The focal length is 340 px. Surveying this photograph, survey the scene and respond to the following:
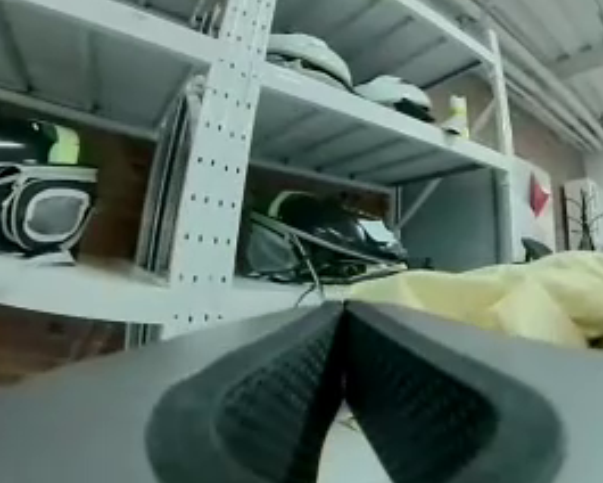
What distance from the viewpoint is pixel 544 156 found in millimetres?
2802

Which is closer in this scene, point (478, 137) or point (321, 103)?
point (321, 103)

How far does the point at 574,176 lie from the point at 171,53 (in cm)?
443.0

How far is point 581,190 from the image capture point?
2.633 m

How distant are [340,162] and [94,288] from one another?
0.935m

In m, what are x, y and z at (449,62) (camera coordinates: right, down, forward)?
(0.570, -0.660, 1.104)

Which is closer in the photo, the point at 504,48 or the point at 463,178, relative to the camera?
the point at 463,178

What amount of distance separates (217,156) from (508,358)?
52.2cm

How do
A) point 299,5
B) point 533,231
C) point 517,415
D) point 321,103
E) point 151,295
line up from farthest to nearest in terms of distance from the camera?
point 533,231 > point 299,5 > point 321,103 > point 151,295 > point 517,415

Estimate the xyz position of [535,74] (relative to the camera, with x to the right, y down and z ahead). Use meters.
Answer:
(1.878, -1.228, 2.116)

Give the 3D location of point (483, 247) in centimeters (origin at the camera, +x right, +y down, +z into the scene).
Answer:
(66.3, 4.8, 118.7)

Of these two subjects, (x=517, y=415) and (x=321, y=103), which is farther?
(x=321, y=103)

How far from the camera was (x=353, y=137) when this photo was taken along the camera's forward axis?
0.933m

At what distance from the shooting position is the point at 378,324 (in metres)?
0.103

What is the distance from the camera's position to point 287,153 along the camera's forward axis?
114.9 cm

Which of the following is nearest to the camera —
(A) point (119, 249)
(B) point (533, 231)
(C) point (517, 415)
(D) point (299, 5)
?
(C) point (517, 415)

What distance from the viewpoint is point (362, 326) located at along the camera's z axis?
108mm

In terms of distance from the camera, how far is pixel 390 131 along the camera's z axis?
2.451ft

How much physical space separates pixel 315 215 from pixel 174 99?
45.2cm

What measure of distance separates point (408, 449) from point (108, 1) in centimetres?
62.5

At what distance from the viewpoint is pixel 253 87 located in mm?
566

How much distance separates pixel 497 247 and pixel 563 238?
2534 millimetres

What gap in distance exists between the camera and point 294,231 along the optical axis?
32.46 inches
